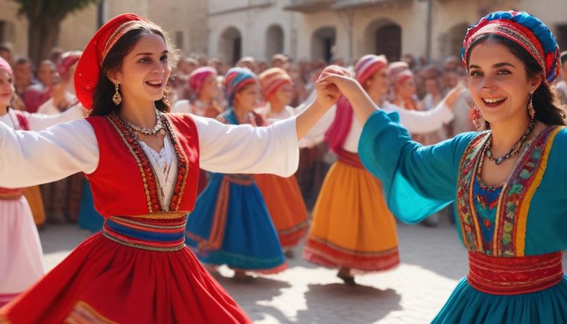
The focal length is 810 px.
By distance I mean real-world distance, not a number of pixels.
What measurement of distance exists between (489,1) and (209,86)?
13963 mm

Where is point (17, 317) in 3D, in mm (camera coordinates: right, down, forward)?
(-960, 561, 2907)

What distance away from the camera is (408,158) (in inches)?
127

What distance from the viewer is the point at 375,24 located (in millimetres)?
25309

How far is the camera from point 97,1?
1945 centimetres

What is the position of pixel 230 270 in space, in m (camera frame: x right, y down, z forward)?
(-0.52, 1.07, 7.90)

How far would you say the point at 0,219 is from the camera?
512cm

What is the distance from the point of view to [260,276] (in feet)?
24.8

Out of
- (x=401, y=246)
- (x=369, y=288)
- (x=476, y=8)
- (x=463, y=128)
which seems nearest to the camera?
(x=369, y=288)

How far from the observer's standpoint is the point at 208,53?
114 feet

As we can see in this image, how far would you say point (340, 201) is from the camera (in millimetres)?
6967

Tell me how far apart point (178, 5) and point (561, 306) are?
116 ft

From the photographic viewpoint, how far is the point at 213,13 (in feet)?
111

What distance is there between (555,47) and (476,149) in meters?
0.46

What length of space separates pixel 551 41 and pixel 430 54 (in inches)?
800

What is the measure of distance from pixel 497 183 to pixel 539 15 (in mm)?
17120

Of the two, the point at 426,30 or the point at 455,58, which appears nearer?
the point at 455,58

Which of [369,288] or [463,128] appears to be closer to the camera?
[369,288]

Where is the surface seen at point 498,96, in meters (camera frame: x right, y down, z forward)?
(0.75, -0.23, 2.83)

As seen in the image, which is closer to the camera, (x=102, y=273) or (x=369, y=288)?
(x=102, y=273)

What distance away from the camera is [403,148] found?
10.7 ft

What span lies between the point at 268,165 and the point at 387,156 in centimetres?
53

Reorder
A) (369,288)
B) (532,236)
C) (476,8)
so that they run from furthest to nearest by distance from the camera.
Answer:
1. (476,8)
2. (369,288)
3. (532,236)
